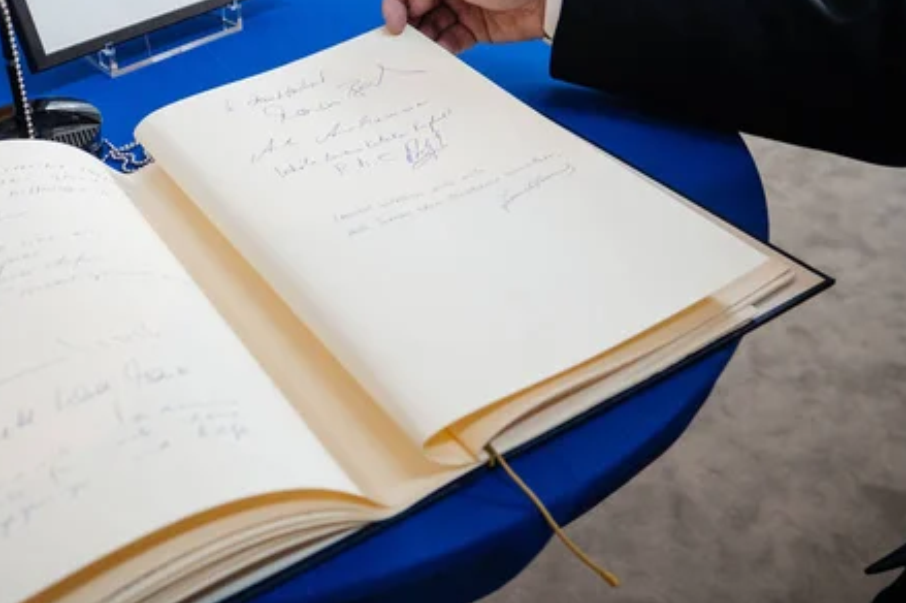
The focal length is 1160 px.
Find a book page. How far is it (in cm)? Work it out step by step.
Pixel: (436, 221)
Opposite edges: (145, 122), (684, 308)
Span in the image = √((684 - 145)² + (308 - 122)²) = 570 px
Actual span ≈ 36.1 cm
Distance from the camera = focal length · actual span / span in the image = 1160 · 36.1 / 570 = 73.5 cm
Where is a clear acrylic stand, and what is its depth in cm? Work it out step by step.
Pixel: (168, 42)
Opposite edges: (93, 67), (242, 15)
Span in the image = √((242 - 93)² + (67 - 15)²) = 158 px
Actual span ≈ 14.8 cm
Distance from the camera = focal length · actual span / span in the image = 1160 · 14.8 / 158 = 108.7 cm
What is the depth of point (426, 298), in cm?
68.2
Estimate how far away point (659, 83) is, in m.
0.891
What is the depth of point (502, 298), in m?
0.682
